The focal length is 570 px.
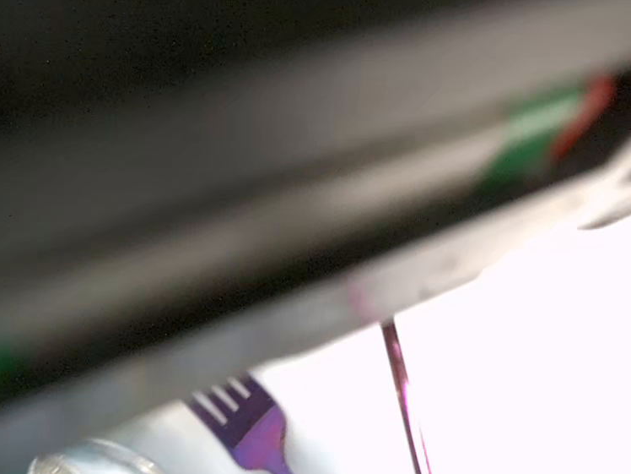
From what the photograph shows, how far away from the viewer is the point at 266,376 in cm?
21.9

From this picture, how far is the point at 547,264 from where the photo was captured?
18.5 centimetres

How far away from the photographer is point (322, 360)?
212 mm

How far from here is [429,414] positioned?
194 millimetres

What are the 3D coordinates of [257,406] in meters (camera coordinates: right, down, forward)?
(-0.018, 0.056, 0.216)

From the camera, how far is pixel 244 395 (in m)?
0.219

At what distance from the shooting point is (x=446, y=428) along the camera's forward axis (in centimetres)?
19.0

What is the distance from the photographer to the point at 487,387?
0.187 metres

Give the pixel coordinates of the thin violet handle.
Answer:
[412,436]

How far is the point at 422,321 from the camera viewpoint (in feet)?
0.657

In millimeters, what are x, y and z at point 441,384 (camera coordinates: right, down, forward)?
(44, 48, 194)
